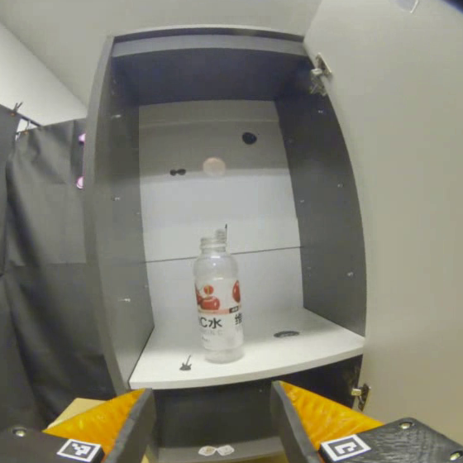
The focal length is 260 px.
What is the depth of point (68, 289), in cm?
88.5
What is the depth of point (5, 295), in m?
0.841
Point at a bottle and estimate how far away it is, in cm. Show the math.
Location: (217, 289)
Edge pixels: (197, 298), (239, 294)
Size in the image = √((239 - 197)² + (298 - 294)²) = 42 px
Real size ≈ 6.1 cm
Distance = focal length · real size / size in the image = 260 · 6.1 / 42 = 37.8 cm
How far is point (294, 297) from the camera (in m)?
0.661
